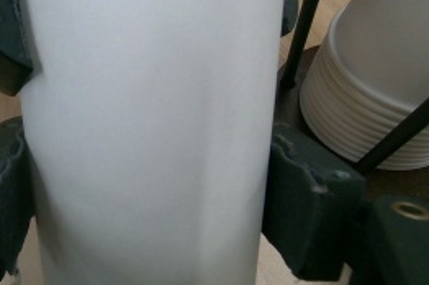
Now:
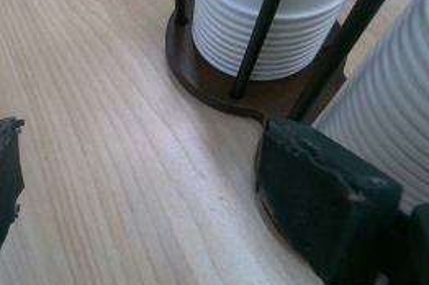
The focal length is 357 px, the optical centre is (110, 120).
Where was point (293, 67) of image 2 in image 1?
[421, 163]
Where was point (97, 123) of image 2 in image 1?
hidden
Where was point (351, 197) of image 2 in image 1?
on the gripper
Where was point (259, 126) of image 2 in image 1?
hidden
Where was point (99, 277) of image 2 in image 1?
out of view
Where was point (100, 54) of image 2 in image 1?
hidden
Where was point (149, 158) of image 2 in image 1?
hidden
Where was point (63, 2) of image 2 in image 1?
hidden
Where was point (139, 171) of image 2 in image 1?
hidden
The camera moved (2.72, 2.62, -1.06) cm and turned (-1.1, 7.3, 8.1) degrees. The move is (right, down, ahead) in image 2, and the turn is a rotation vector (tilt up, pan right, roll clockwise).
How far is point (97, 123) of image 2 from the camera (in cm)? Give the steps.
In image 1: hidden, so can't triangulate
Estimated depth ~ 21.8 cm
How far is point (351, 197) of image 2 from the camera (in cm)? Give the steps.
In image 1: it moves with the camera, so can't triangulate
Estimated depth ~ 6.5 cm
